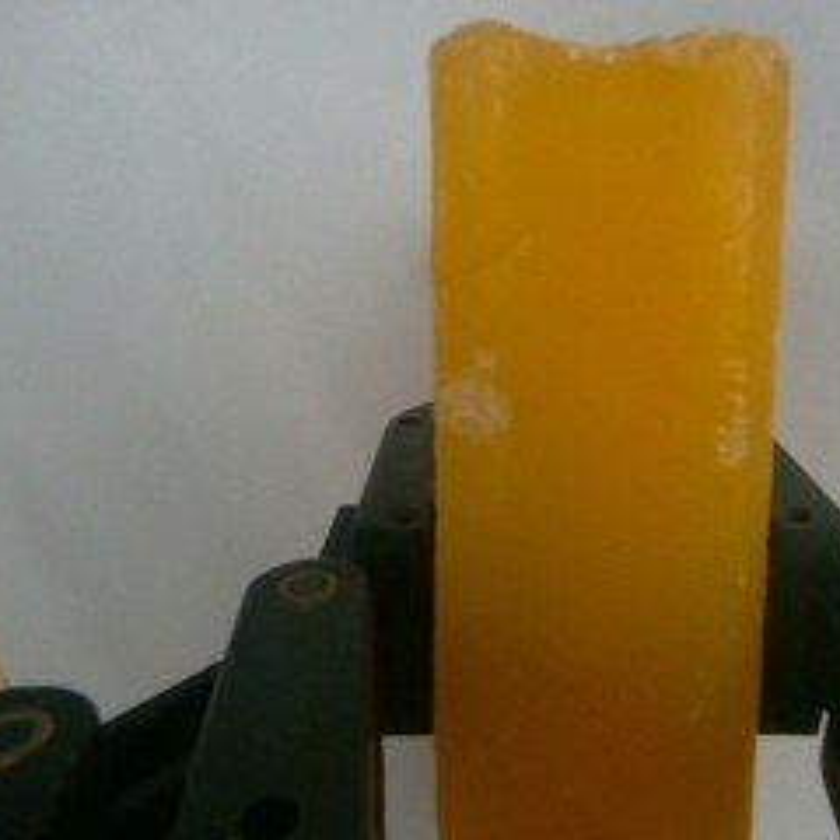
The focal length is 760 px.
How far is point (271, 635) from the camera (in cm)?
6.6
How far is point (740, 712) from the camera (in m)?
0.07
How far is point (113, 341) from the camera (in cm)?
15.0
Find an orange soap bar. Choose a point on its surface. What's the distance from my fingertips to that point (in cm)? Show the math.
Where the fingertips would meet: at (563, 463), depth ≈ 11.2 cm
Orange soap bar: at (610, 148), depth ≈ 6.6 cm
Forward = object depth − fingertip depth = 6.6 − 11.2 = -4.6 cm
Right of the fingertips ≈ 0.1 cm
Down from the fingertips ≈ -3.0 cm
Total distance = √(forward² + right² + down²) = √((-4.6)² + 0.1² + (-3.0)²) = 5.5 cm
